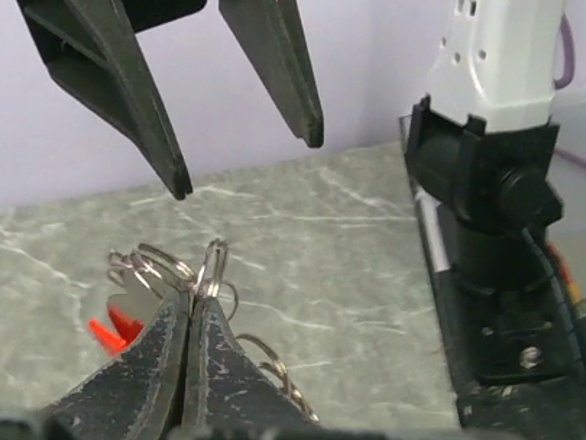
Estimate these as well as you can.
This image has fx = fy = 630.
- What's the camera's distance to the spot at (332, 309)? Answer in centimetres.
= 51.0
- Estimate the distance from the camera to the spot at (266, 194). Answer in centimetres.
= 67.1
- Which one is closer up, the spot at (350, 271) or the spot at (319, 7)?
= spot at (350, 271)
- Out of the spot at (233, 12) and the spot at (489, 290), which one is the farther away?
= spot at (489, 290)
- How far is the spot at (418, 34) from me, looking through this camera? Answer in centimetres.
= 68.5
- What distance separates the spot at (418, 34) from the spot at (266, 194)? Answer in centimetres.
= 23.4
